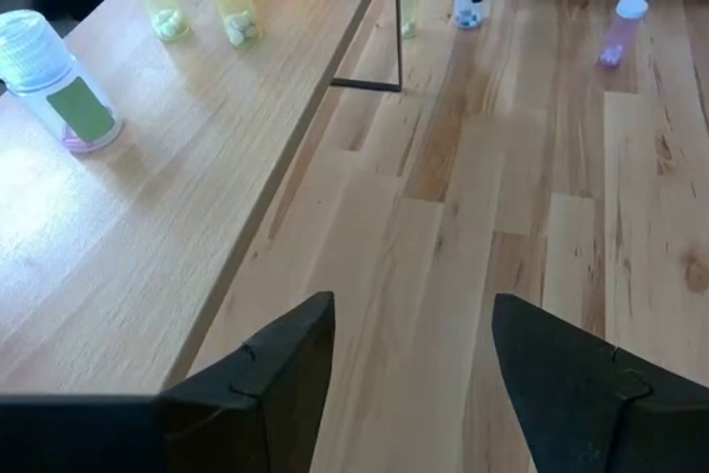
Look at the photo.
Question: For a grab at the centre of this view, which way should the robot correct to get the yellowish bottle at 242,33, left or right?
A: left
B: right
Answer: A

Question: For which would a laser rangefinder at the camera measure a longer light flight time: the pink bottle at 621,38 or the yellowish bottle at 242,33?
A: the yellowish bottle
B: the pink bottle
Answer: B

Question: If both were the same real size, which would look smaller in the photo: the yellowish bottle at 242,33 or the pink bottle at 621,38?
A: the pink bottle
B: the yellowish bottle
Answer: A

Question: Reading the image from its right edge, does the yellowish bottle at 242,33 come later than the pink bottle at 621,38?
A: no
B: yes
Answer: B

